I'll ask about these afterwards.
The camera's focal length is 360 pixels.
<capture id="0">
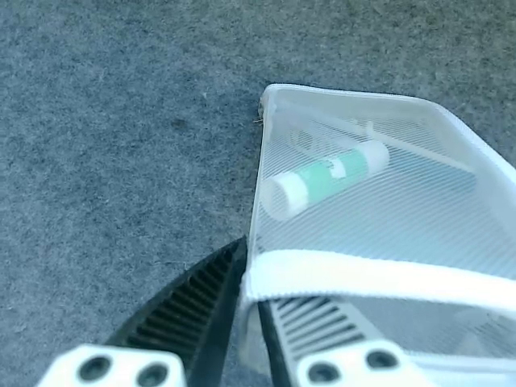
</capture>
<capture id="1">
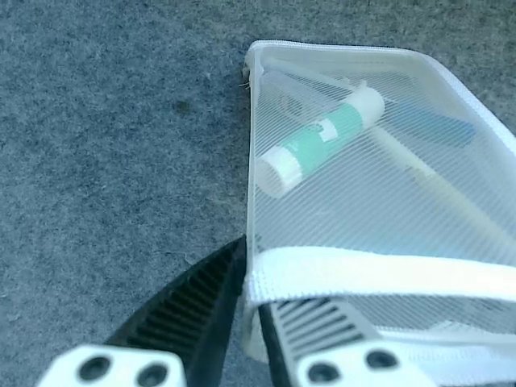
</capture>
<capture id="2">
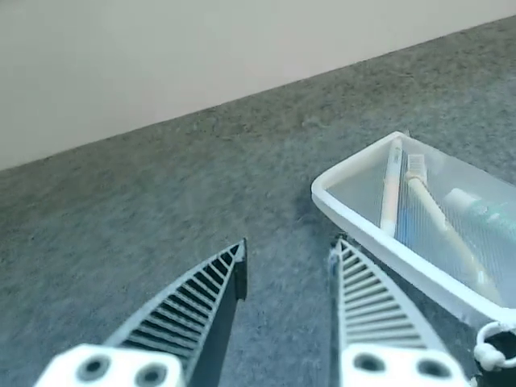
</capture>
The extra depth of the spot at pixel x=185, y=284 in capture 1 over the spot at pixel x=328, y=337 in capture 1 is 2.6 centimetres.
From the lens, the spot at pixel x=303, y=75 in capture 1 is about 25.4 centimetres away.
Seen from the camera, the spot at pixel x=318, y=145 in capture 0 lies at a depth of 25.0 centimetres.
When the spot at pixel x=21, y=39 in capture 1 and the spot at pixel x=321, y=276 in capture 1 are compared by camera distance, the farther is the spot at pixel x=21, y=39 in capture 1.
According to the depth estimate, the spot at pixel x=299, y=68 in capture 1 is 25.7 centimetres from the camera.
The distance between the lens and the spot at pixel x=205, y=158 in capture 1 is 25.7 centimetres.
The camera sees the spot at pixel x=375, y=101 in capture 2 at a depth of 44.6 centimetres.
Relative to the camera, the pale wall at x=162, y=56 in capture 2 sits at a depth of 45.1 centimetres.
